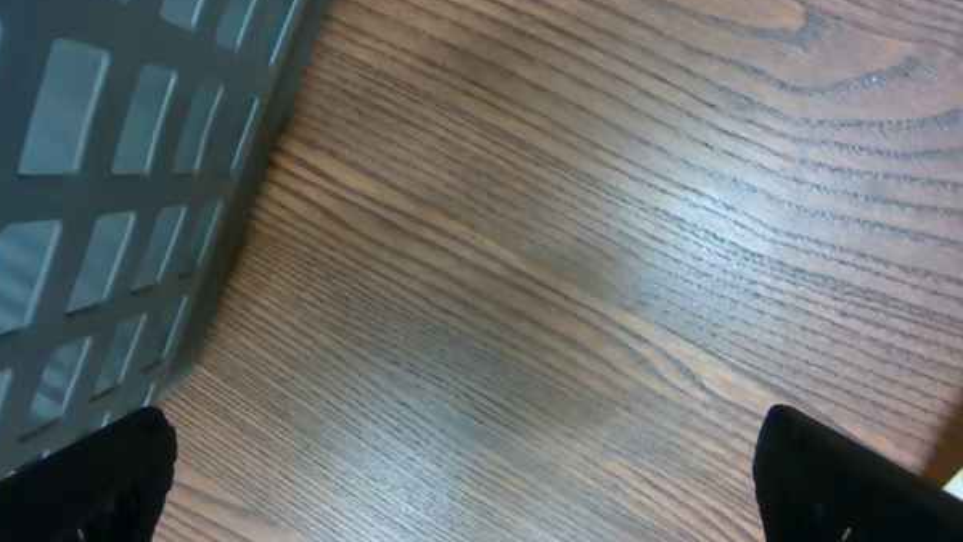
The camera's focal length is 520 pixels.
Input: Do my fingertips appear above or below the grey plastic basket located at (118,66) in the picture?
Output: below
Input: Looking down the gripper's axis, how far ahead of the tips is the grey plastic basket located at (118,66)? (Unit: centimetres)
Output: 4.4
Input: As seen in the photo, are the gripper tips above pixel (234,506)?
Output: yes
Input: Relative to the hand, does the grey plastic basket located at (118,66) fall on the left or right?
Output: left
